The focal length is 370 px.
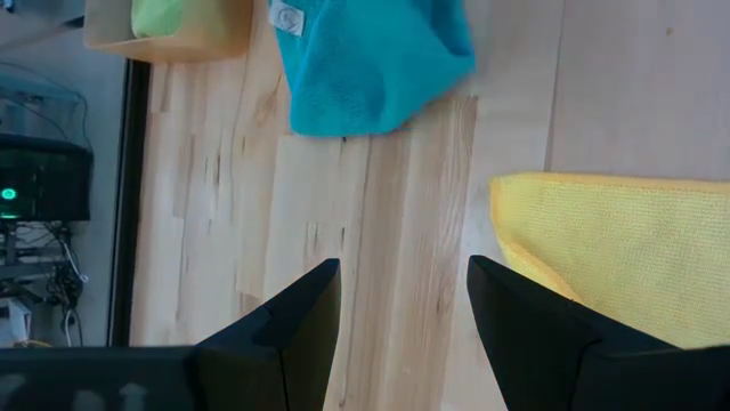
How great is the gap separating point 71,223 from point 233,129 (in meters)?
2.821

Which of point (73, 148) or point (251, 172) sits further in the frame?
point (73, 148)

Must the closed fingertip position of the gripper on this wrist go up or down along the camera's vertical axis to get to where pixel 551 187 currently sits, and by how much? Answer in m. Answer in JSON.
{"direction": "up", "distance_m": 0.032}

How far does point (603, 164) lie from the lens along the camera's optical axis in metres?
0.198

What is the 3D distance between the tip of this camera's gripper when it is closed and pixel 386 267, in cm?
16.0

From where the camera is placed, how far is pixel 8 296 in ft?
8.125

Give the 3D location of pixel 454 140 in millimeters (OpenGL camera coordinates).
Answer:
(57, 45, -242)

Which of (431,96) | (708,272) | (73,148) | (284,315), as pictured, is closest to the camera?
(284,315)

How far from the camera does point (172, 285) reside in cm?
40.9

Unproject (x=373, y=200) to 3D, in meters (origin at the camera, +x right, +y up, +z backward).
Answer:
(0.004, 0.007, -0.274)

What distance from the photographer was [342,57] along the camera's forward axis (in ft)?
0.871

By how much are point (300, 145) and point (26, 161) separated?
2647 mm

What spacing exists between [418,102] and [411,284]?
124mm

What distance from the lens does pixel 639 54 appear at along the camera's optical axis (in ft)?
0.625

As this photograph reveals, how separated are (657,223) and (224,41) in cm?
35.4

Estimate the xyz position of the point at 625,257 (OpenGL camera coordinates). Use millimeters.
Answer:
(135, -25, -192)

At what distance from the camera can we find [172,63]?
1.350 feet

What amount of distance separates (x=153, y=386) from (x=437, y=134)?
0.765ft

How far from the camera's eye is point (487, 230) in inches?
9.06

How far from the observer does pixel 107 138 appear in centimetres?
223.5

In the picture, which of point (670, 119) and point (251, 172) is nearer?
point (670, 119)

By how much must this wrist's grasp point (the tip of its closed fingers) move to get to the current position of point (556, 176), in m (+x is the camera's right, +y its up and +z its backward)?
(0.096, 0.038, -0.099)

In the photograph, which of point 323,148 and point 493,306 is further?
point 323,148

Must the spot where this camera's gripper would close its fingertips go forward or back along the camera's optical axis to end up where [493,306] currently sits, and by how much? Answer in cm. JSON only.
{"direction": "back", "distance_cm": 2.2}

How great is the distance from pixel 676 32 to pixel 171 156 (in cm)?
44.2

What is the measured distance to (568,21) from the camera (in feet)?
0.682

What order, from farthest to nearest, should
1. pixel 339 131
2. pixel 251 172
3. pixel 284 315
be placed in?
pixel 251 172
pixel 339 131
pixel 284 315
